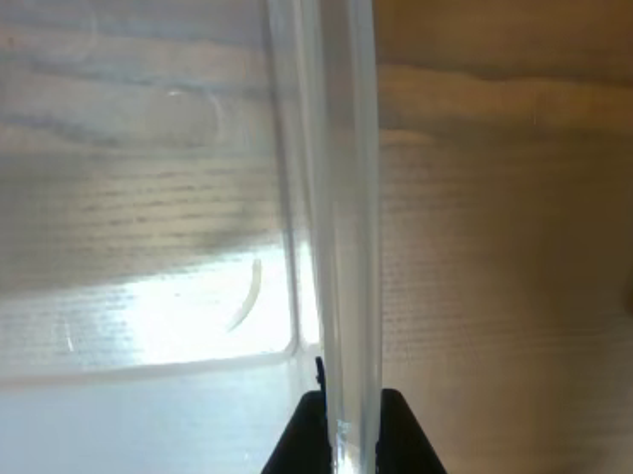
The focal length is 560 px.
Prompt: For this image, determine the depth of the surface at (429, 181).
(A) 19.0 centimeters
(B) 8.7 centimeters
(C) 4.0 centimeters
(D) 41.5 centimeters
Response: (A)

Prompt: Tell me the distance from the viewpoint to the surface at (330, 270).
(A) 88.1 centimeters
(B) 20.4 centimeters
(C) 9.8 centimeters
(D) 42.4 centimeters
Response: (B)

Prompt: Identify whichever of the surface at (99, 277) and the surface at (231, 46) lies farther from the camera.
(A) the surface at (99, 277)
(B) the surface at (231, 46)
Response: (A)

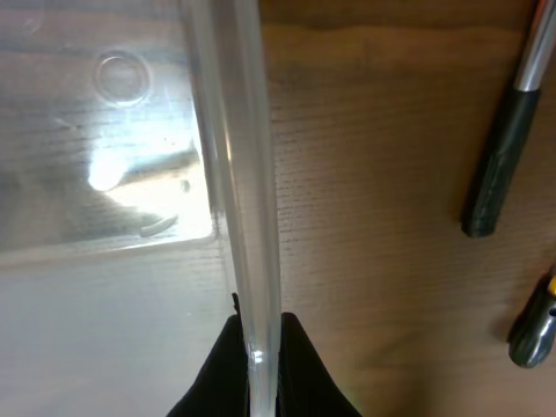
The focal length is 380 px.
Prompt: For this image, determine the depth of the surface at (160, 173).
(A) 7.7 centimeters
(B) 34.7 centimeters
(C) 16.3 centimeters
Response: (C)

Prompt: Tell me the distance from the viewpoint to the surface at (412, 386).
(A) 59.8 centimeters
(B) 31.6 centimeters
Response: (B)

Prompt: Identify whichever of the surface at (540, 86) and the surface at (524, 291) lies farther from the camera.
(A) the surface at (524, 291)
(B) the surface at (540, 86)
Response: (A)

